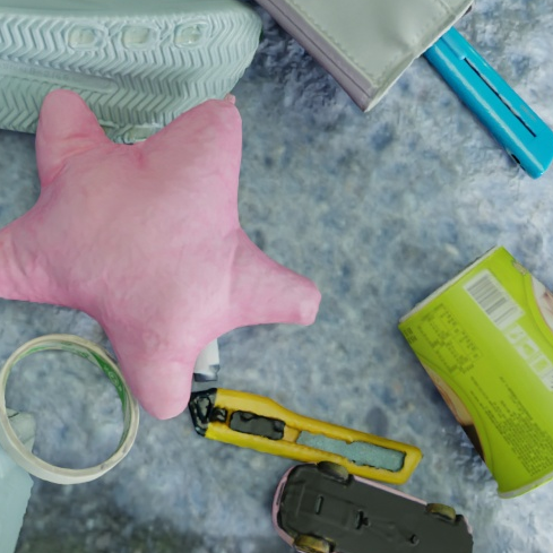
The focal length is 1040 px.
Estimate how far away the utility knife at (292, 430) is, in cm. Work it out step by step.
Opposite edges: (189, 406), (419, 463)
Actual size parallel to the image plane ≈ 14.4 cm
Size in the image = √((419 − 189)² + (463 − 406)²) = 237 px
Depth = focal length × actual size ÷ size in the image = 1040 × 14.4 ÷ 237 = 63.2 cm
